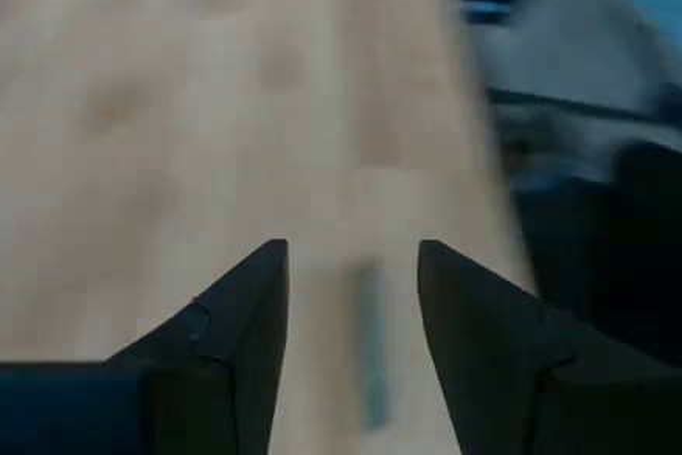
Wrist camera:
How far must I push the gripper forward so the fingertips line up with the pen located at (x=368, y=347)?
Answer:
118 millimetres.
How far to the left or right of where the gripper is pointing is the pen located at (x=368, y=347)?
Answer:
Right by 18 millimetres.
As viewed from the wrist camera, by how much is the pen located at (x=368, y=347) above or below the gripper's line?
Answer:
Down by 114 millimetres.
